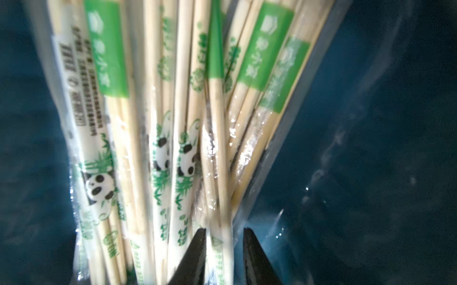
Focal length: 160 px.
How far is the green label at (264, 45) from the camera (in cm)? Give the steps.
Actual size: about 1.2 cm
Opposite edges: (249, 40), (279, 51)
Size in pixels = sqrt((279 - 249)^2 + (51 - 40)^2) = 32 px
Distance = focal length * actual size / size in pixels = 160 * 1.2 / 32 = 6.0 cm
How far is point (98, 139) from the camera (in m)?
0.067
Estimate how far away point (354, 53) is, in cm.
6.5
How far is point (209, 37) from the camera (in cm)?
5.7
